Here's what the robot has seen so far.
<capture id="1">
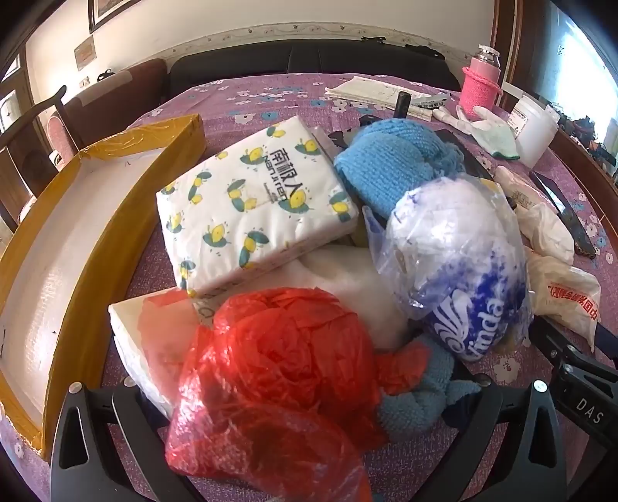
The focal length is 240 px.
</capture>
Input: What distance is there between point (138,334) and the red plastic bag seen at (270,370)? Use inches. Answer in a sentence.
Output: Measured in 3D, the distance from point (138,334) to the red plastic bag seen at (270,370) is 2.2 inches.
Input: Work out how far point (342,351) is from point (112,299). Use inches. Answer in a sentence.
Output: The real-world distance between point (342,351) and point (112,299) is approximately 5.7 inches.
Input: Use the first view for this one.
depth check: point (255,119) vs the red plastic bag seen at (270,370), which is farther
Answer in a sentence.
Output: Of point (255,119) and the red plastic bag seen at (270,370), the more remote from the camera is point (255,119).
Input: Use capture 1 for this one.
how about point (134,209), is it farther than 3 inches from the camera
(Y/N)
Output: Y
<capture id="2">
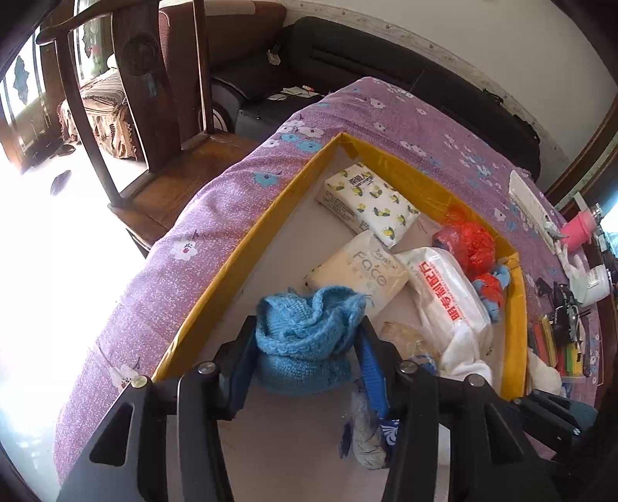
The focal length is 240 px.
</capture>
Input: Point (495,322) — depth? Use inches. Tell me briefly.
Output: The distance from the camera to point (495,322) is 5.8 inches.
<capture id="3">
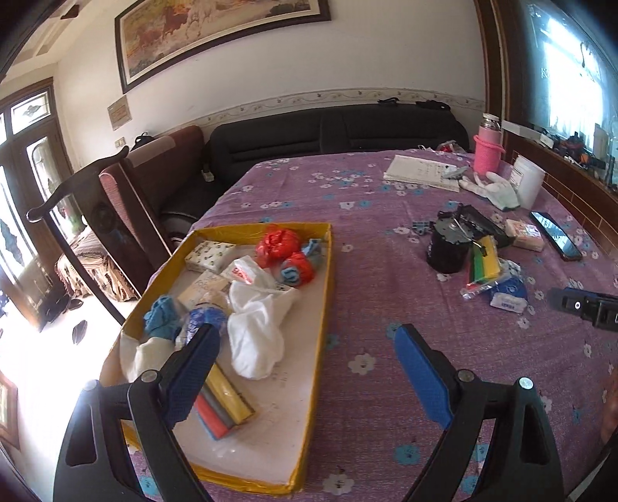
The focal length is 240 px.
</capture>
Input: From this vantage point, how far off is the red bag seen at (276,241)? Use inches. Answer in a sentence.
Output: The red bag seen at (276,241) appears at a camera distance of 12.7 inches.
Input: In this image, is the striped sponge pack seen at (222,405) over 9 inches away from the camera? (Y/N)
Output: N
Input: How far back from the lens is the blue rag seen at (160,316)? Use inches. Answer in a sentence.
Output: The distance between the lens and the blue rag seen at (160,316) is 9.1 inches.
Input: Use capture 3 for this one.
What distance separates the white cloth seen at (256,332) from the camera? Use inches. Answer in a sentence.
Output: The z-distance from the camera to the white cloth seen at (256,332) is 8.1 inches.
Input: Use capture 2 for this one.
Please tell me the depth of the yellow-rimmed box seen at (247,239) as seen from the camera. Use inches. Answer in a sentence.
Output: The depth of the yellow-rimmed box seen at (247,239) is 4.5 inches.
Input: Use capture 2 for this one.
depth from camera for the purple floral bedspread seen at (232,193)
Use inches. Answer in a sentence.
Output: The purple floral bedspread seen at (232,193) sits 6.8 inches from the camera.
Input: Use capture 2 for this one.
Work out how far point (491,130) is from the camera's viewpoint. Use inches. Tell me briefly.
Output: Point (491,130) lies at roughly 38.1 inches from the camera.
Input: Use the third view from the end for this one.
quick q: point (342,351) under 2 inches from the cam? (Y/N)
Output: N
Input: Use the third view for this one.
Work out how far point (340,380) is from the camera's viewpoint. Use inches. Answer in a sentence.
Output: The estimated depth of point (340,380) from the camera is 7.8 inches.
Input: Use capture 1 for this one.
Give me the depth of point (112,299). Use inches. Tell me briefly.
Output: Point (112,299) has a depth from the camera of 4.4 inches.
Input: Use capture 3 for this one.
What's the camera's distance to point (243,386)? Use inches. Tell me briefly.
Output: Looking through the camera, point (243,386) is about 7.8 inches away.
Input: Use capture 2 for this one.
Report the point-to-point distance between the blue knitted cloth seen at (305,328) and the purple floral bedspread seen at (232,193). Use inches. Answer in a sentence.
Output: The actual distance between the blue knitted cloth seen at (305,328) and the purple floral bedspread seen at (232,193) is close to 5.0 inches.
